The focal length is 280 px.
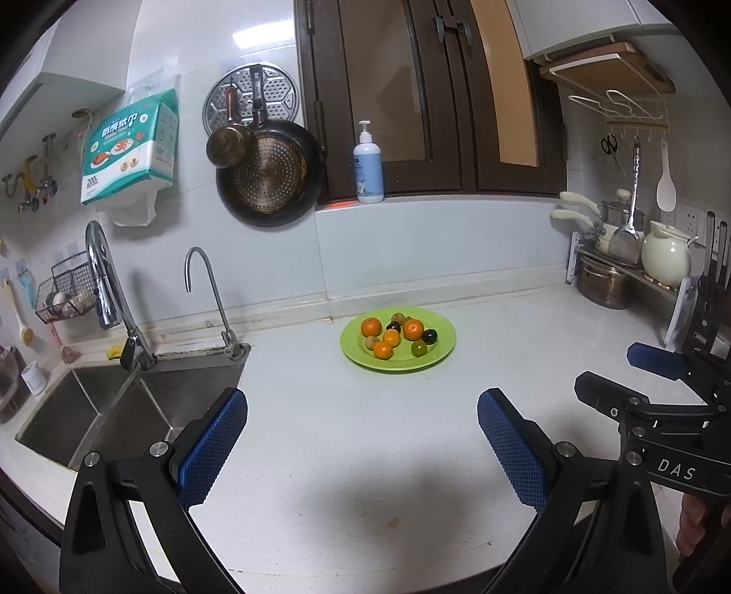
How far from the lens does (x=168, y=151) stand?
403mm

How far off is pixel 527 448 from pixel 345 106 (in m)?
0.683

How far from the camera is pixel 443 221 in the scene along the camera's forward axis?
59.9cm

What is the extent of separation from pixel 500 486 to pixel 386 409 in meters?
0.195

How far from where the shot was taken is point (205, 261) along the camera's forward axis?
1.541 ft

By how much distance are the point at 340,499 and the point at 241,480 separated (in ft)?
0.426

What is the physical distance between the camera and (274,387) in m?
0.449

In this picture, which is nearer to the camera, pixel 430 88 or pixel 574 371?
pixel 574 371

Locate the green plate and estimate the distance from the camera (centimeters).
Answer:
(441, 354), 45.7 centimeters

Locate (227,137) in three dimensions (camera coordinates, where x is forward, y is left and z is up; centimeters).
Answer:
(38.1, 23.6, 30.2)

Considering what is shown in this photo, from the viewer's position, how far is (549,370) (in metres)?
0.399

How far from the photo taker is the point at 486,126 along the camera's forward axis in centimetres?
56.0

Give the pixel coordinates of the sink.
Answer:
(105, 411)

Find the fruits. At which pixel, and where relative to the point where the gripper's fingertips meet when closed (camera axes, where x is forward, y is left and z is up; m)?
(396, 337), offset (0.376, -0.062, -0.015)

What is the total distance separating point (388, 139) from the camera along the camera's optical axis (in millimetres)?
583

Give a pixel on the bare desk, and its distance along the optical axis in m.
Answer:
(320, 439), 0.345 m

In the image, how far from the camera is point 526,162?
620 millimetres

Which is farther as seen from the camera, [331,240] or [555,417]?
[331,240]

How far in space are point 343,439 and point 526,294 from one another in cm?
60.7

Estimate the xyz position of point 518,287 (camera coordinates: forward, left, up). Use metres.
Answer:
(0.682, -0.427, 0.062)

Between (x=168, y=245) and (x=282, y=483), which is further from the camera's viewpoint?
(x=168, y=245)
